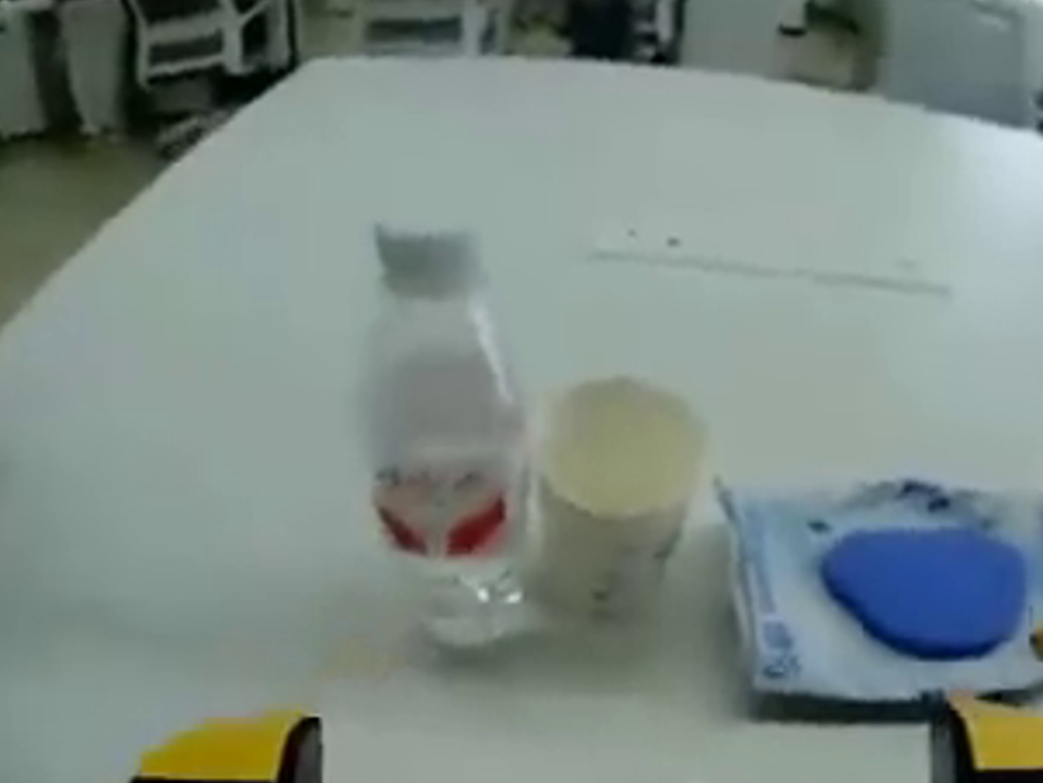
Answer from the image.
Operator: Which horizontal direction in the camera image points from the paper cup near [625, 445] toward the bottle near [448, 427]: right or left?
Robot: left
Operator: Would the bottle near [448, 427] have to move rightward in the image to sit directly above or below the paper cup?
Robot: yes
